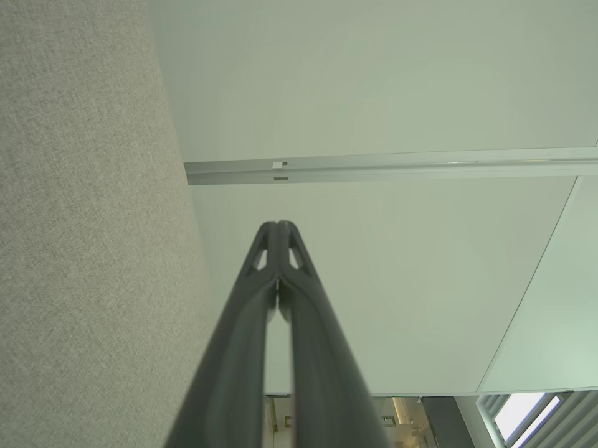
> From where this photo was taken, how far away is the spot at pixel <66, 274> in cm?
17.2 cm
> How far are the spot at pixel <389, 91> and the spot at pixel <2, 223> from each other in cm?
64.3 cm
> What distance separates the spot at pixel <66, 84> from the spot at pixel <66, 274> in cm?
11.8 cm
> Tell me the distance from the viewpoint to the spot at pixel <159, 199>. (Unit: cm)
30.2 cm
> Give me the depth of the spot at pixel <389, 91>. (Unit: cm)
61.8 cm
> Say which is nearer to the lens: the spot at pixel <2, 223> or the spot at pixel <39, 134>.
The spot at pixel <2, 223>
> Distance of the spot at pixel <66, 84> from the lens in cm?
17.1 cm
